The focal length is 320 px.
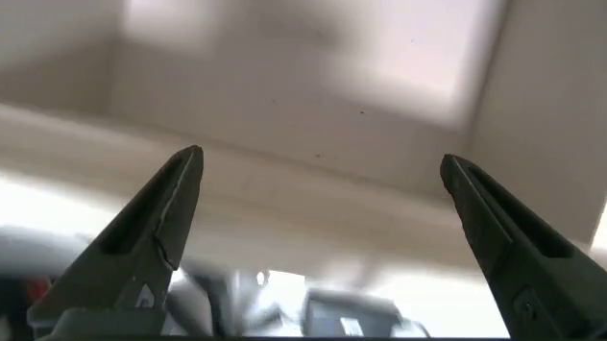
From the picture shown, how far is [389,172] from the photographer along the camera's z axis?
31.9cm

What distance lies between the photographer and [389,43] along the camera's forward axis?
0.938ft

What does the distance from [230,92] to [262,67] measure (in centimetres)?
3.7

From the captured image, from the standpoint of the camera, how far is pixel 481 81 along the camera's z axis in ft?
0.95

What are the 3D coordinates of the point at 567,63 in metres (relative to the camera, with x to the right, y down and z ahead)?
(0.175, -0.071, 0.208)

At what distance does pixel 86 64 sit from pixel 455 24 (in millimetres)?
311

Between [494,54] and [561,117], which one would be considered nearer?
[561,117]

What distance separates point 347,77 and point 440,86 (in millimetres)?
90

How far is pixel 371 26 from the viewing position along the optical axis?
28.1 centimetres

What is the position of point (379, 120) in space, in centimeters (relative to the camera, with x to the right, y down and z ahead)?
(7.4, -4.8, 30.4)

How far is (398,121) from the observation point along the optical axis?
305 mm

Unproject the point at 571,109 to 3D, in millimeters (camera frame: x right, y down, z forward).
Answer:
(171, -39, 200)

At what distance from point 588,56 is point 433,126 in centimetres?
12.6

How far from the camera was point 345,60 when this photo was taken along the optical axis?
0.29 m

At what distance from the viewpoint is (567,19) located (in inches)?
8.44

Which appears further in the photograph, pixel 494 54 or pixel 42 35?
pixel 494 54

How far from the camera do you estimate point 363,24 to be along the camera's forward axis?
0.28 meters

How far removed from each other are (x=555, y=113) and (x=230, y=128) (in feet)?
0.83

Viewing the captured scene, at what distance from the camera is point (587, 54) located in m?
0.20

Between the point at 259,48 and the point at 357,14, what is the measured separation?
91 mm

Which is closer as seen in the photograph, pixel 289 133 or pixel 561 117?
pixel 561 117
